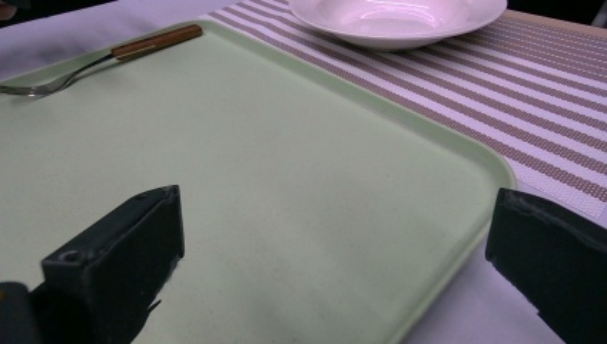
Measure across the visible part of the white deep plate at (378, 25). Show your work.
Actual span ≈ 14.2 cm
Edges: (309, 25), (486, 25)
Span in pixels = 486 − 309 = 177 px
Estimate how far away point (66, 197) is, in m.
0.195
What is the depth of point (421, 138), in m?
0.205
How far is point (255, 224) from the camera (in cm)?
17.0
